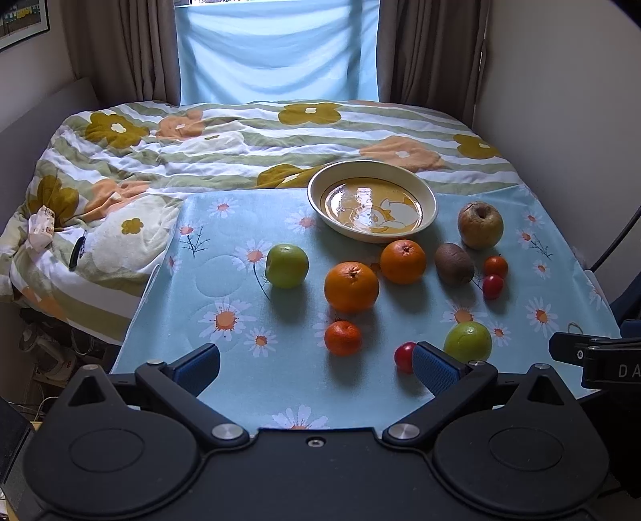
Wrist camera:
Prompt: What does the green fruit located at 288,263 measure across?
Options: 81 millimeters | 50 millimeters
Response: 50 millimeters

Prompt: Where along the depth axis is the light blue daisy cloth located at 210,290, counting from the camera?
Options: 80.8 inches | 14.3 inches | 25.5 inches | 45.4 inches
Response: 14.3 inches

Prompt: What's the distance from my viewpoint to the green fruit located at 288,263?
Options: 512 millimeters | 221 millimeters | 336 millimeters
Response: 336 millimeters

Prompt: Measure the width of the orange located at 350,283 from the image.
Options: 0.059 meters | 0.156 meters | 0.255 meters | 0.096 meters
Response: 0.059 meters

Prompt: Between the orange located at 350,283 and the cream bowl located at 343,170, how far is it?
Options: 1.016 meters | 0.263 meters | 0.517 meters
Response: 0.263 meters

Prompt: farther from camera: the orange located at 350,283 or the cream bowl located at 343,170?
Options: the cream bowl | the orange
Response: the cream bowl

